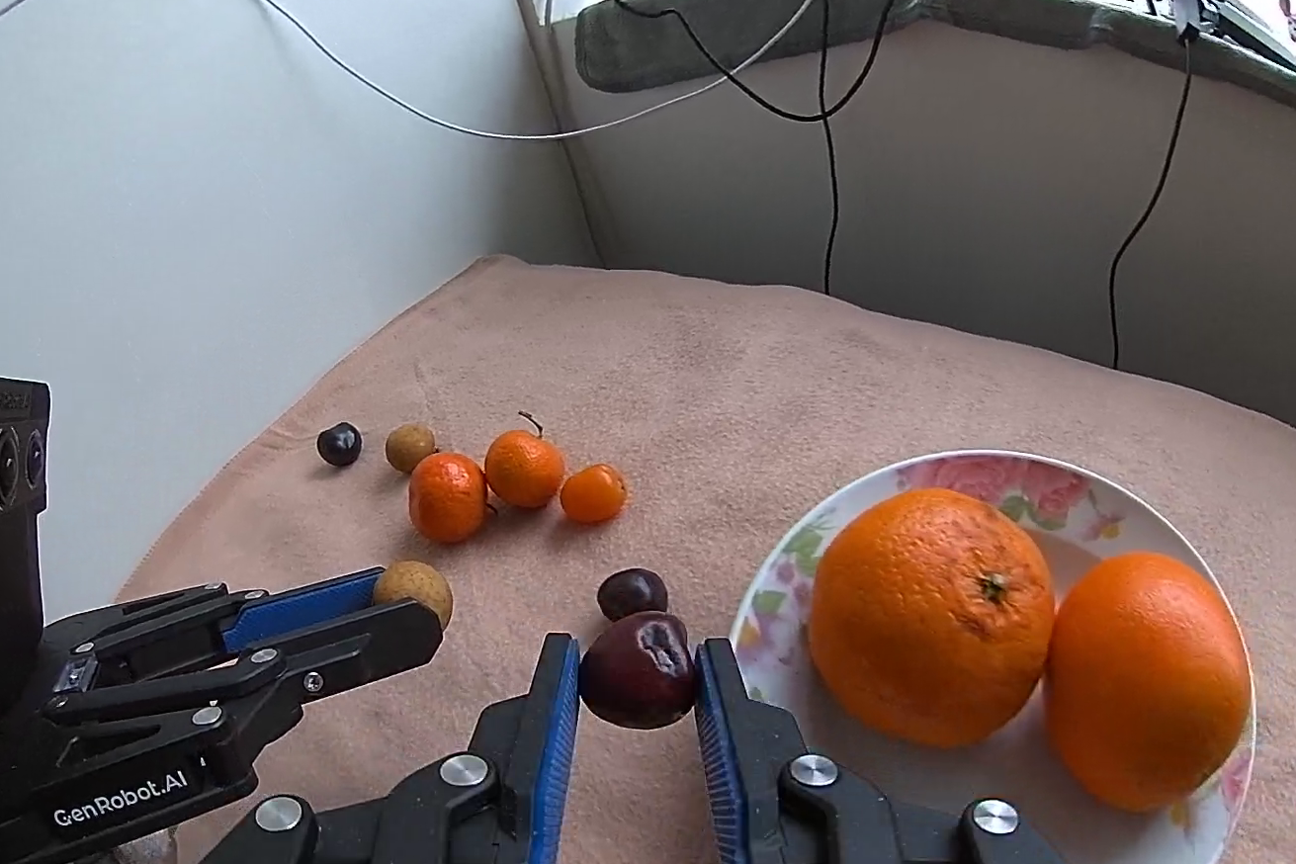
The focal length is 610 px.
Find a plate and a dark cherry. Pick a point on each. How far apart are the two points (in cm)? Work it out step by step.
Plate: at (1095, 507), depth: about 17.3 cm
Dark cherry: at (639, 677), depth: about 11.1 cm
Offset in the image plane: about 17.0 cm
Depth offset = 17.3 - 11.1 = 6.2 cm
Total distance = sqrt(offset in the image plane^2 + depth offset^2) = sqrt(17.0^2 + 6.2^2) = 18.1 cm
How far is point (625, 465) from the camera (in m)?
0.28
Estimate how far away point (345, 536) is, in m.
0.30
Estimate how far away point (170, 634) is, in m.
0.14
